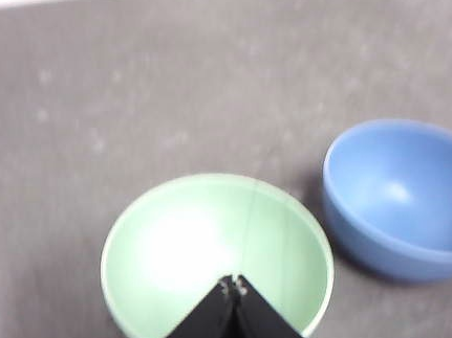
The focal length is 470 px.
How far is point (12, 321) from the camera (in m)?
0.35
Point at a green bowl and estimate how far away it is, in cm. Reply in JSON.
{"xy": [215, 256], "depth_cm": 38.3}
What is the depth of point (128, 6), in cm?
70.5
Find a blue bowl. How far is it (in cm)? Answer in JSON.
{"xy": [420, 198], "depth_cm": 44.0}
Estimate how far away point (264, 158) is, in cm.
49.4
